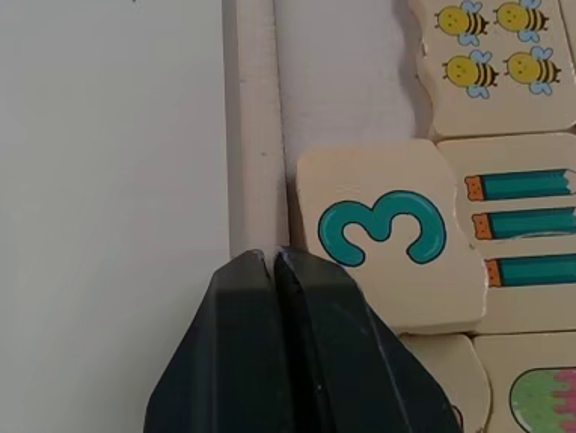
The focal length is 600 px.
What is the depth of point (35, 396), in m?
0.106
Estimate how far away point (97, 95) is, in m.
0.125
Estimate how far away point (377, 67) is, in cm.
11.8
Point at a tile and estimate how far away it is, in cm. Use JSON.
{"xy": [533, 199], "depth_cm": 10.4}
